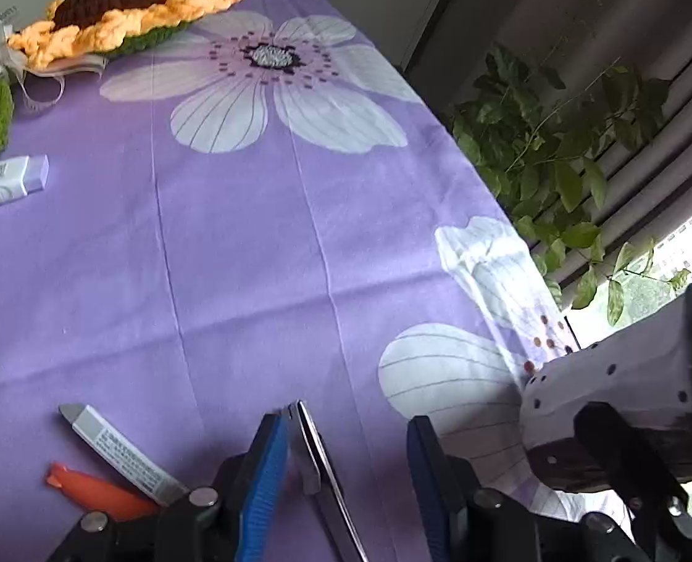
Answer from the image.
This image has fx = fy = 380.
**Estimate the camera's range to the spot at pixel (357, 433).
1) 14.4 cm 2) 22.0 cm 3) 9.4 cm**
1

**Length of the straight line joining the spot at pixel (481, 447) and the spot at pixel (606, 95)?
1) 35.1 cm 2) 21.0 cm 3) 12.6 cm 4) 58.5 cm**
4

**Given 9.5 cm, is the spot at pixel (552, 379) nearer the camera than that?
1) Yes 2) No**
2

